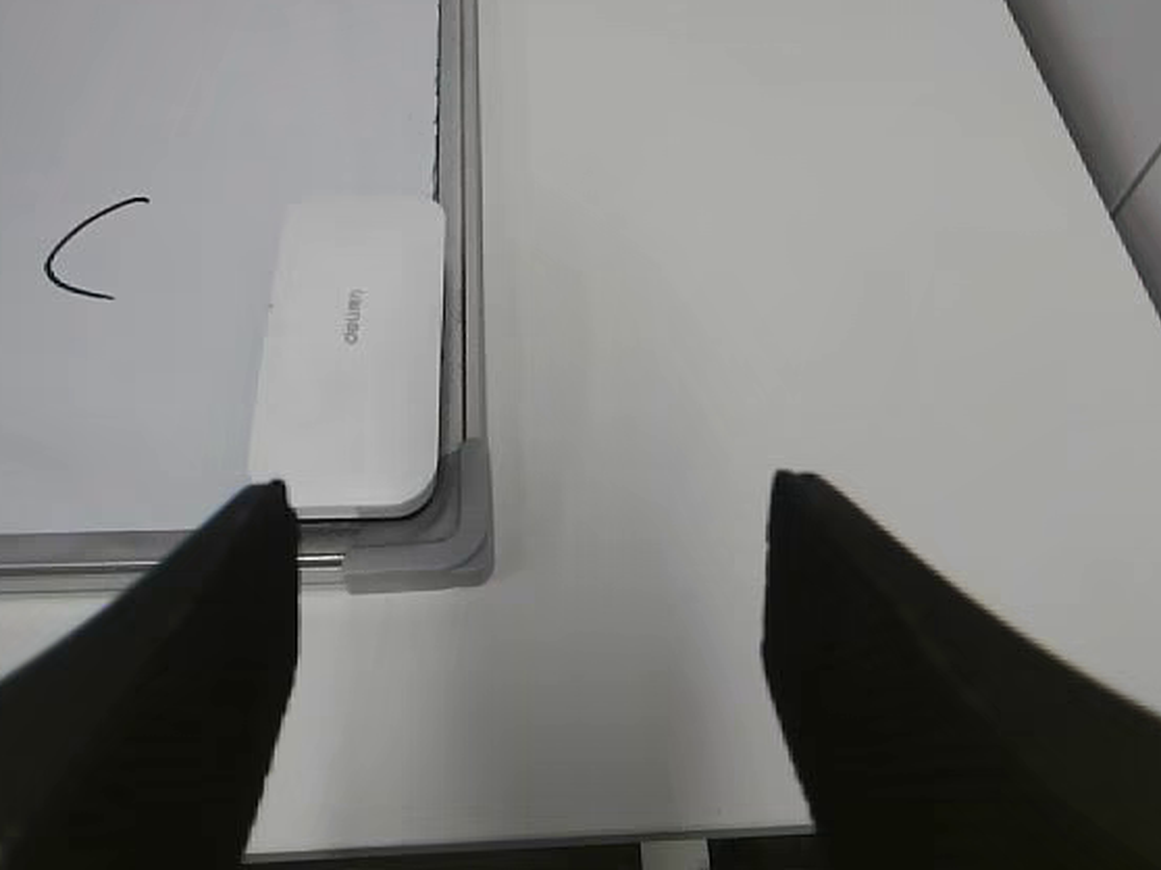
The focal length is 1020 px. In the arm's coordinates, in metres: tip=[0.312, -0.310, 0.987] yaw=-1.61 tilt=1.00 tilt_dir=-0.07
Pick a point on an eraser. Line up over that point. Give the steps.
Eraser: at (352, 354)
Where the gripper would land: (487, 816)
Offset right in the picture ~ -0.049 m
Offset up in the picture ~ 0.140 m
Picture right, in the arm's axes = (cos(yaw), sin(yaw)) = (cos(-1.61), sin(-1.61)) = (-0.039, -0.999)
Picture up, in the arm's axes = (-sin(yaw), cos(yaw)) = (0.999, -0.039)
Move = offset right * picture right + offset up * picture up = -0.049 * (-0.039, -0.999) + 0.140 * (0.999, -0.039) = (0.142, 0.043) m
Target = tip + move = (0.312, -0.310) + (0.142, 0.043) = (0.454, -0.267) m
Distance to move = sqrt(0.142**2 + 0.043**2) = 0.148 m
Already lined up (within 0.02 m)? 0.148 >= 0.02, so no
